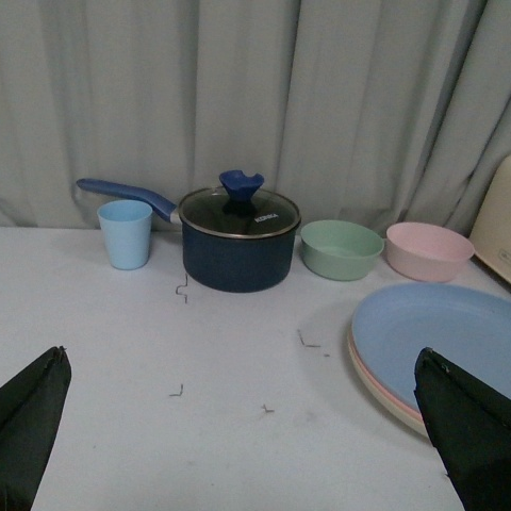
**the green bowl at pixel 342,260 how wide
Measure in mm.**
About 113 mm.

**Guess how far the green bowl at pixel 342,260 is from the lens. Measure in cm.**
About 58.0 cm.

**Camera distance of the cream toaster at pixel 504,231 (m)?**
About 0.600 m.

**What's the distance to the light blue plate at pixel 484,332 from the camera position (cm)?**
About 49.6 cm.

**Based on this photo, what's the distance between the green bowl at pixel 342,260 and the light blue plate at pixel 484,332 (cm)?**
About 18.5 cm.

